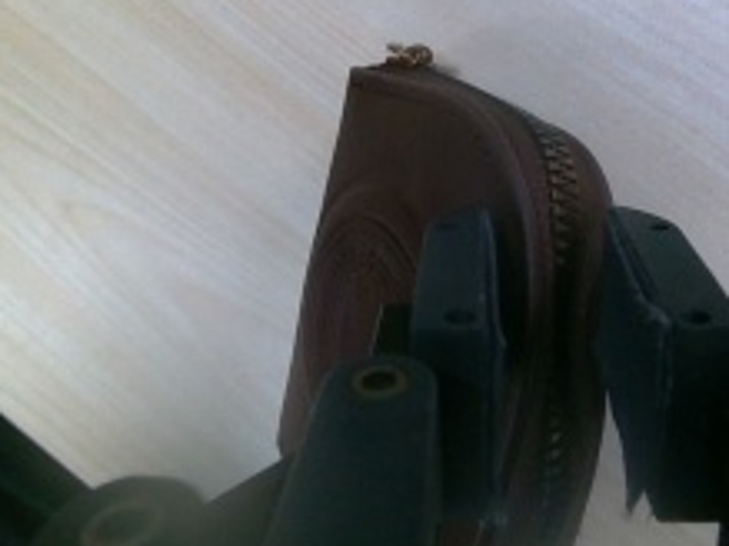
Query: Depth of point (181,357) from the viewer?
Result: 8.9 inches
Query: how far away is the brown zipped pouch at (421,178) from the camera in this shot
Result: 5.6 inches
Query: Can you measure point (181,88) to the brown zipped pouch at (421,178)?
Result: 3.8 inches
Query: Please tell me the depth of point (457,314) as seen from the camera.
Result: 3.1 inches
